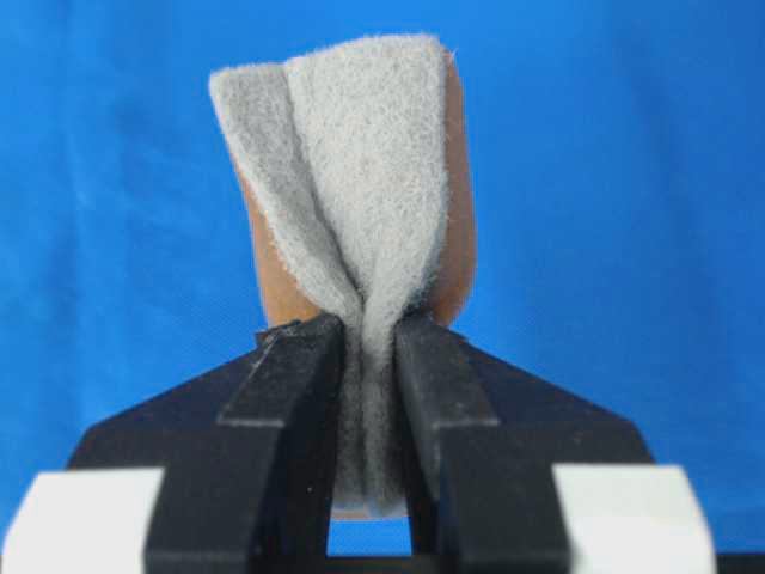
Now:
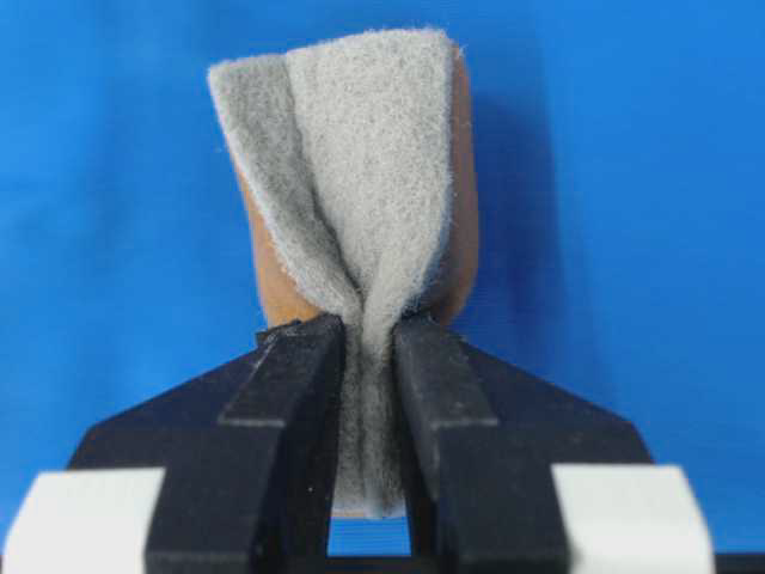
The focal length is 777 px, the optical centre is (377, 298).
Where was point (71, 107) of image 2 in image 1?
[37, 233]
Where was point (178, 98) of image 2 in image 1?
[113, 225]
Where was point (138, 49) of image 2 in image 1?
[85, 192]
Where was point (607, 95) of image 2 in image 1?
hidden
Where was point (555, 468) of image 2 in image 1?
on the gripper
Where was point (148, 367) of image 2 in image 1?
[90, 412]
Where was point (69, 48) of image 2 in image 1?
[37, 193]
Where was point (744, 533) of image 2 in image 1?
hidden
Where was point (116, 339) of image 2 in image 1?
[67, 393]
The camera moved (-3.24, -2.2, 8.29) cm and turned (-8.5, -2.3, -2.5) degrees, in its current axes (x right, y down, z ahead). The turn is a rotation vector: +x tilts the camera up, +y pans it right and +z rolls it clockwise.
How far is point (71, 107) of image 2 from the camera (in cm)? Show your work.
Same point in image 1: (37, 233)
Lens distortion: small
Without the rotation = (37, 233) rotated by (8.5, 2.3, 2.5) degrees = (71, 102)
Shift in y = 102 - 107 = -5 px, too small to triangulate
Depth ≈ 20.3 cm
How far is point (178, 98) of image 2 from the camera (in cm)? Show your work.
Same point in image 1: (113, 225)
Lens distortion: small
Without the rotation = (113, 225) rotated by (8.5, 2.3, 2.5) degrees = (147, 97)
Shift in x = 147 - 178 = -31 px
Pixels from centre = 147 - 377 = -230 px
Depth = (focal length · move right - pixels from centre · move ahead) / shift = (777 · (-3.24) - (-230) · 8.29) / (-31) = (-2517.48 - (-1906.7)) / (-31) = -610.78 / (-31) = 19.7 cm
